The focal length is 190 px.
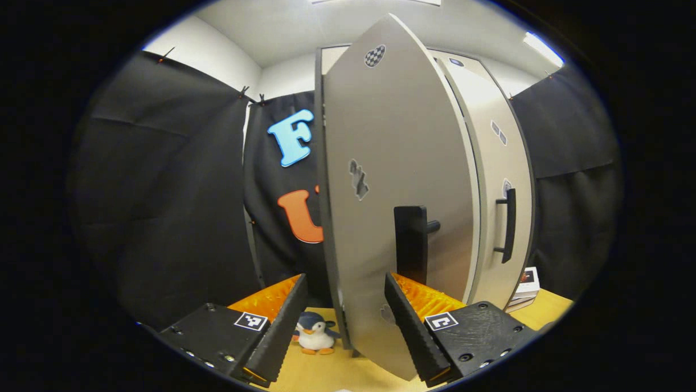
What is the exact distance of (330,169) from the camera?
329mm

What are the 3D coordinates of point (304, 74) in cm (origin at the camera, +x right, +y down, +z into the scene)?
(-45.5, -140.3, 142.9)

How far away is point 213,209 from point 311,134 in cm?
69.0

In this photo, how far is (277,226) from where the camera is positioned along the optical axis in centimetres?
96.3

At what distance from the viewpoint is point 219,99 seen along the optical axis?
648 millimetres

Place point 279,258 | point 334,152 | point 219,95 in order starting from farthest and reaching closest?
point 279,258
point 219,95
point 334,152

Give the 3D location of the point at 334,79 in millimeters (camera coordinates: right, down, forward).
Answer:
(-30, -283, 313)

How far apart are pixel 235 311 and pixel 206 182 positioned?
83.6 centimetres

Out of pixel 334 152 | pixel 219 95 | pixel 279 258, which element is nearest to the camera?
pixel 334 152

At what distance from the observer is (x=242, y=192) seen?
879 mm

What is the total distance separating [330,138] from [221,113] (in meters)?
0.817

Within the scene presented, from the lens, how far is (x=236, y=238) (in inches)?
31.42

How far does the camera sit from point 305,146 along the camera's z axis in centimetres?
97.3

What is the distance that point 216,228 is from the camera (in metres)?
0.683

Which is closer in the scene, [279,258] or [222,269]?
[222,269]

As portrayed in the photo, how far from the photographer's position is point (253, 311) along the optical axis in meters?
0.073

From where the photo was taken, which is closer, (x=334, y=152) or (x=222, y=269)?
(x=334, y=152)

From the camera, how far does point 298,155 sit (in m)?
0.973

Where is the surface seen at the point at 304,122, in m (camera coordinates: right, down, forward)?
(-0.254, -0.483, 0.967)

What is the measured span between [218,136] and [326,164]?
765 mm

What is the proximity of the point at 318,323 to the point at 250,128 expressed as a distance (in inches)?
46.07

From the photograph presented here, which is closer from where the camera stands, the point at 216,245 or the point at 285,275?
the point at 216,245

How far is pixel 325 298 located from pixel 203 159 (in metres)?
1.097
